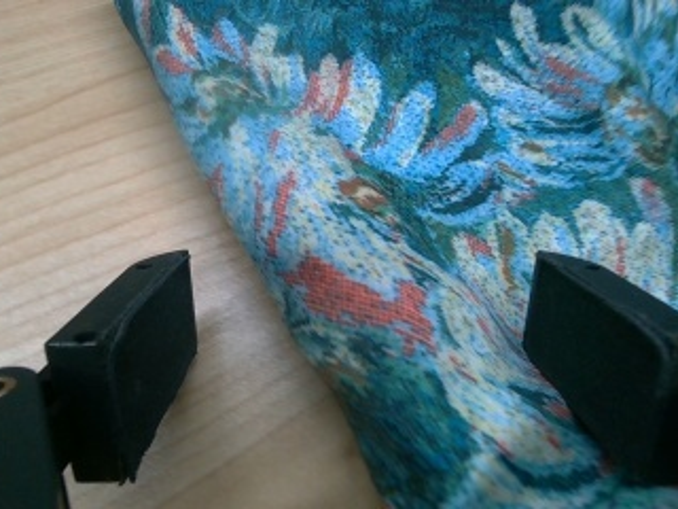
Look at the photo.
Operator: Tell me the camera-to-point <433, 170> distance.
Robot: 12.1 cm.
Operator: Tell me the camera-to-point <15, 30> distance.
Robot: 14.5 cm.
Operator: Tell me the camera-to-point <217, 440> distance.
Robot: 9.3 cm.
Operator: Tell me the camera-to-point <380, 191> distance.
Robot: 8.9 cm.
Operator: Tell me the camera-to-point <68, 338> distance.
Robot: 5.9 cm.
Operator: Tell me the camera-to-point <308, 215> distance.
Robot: 9.1 cm.
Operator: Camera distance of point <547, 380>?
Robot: 8.5 cm.
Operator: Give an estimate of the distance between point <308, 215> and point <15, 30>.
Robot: 13.2 cm.
